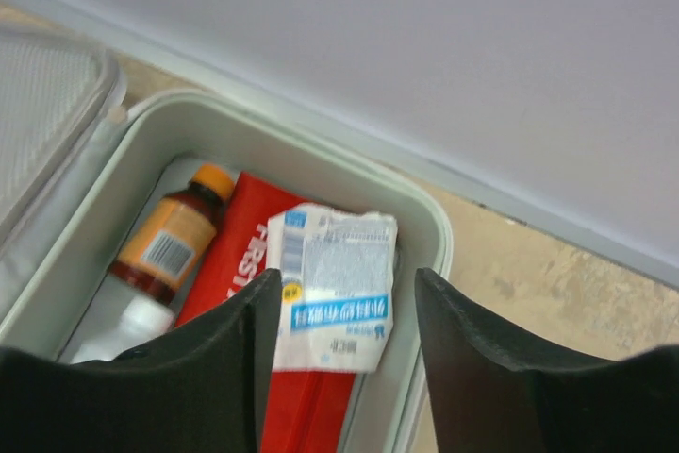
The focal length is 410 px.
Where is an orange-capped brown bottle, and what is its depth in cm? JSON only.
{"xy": [157, 259], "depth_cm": 25.8}
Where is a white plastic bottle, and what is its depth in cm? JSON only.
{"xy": [146, 318], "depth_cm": 25.4}
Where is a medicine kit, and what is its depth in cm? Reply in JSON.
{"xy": [60, 158], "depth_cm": 22.2}
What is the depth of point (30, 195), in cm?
21.1
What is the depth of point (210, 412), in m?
0.072
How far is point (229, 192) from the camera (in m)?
0.301
